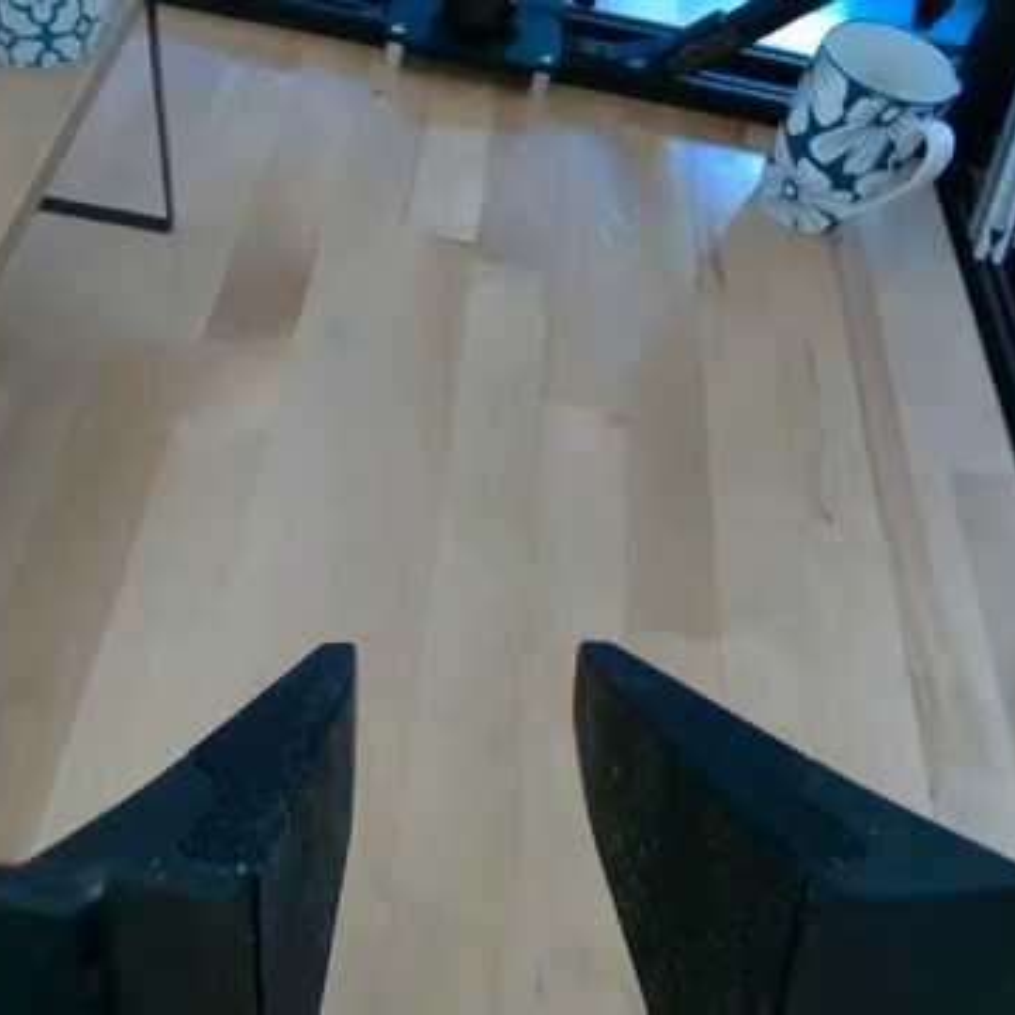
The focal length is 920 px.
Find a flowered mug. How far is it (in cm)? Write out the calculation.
Pixel: (866, 142)
Edge pixels: (793, 104), (939, 172)
Apparent size = √((939 - 793)² + (172 - 104)²) = 161 px
True size ≈ 9.5 cm
Distance = focal length × true size / apparent size = 920 × 9.5 / 161 = 54.3 cm
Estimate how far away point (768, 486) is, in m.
0.492
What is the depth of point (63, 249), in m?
0.524
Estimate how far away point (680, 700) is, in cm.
8.8
